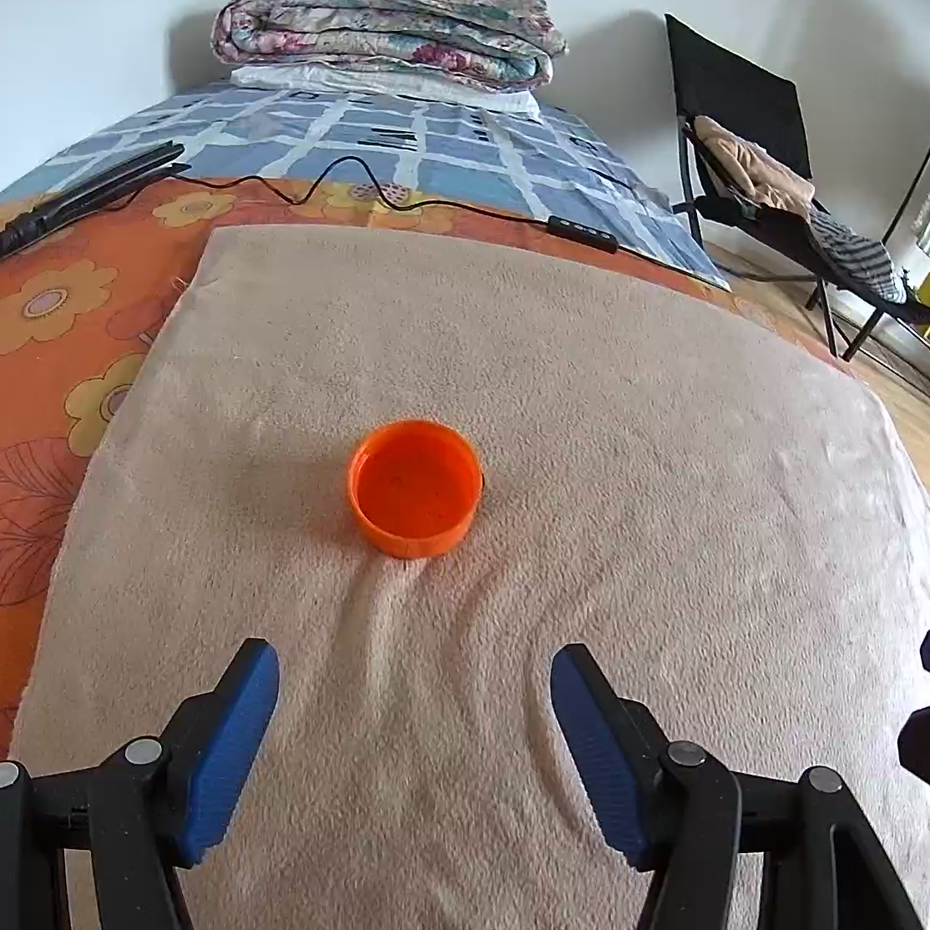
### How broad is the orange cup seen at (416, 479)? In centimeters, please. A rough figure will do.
Close to 5 cm.

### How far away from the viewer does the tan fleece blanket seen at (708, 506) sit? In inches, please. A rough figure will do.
The depth is 9 in.

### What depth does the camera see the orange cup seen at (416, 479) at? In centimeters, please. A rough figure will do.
The orange cup seen at (416, 479) sits about 18 cm away.

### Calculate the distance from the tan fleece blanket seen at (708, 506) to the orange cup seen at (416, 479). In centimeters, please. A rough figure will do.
My estimate is 15 cm.

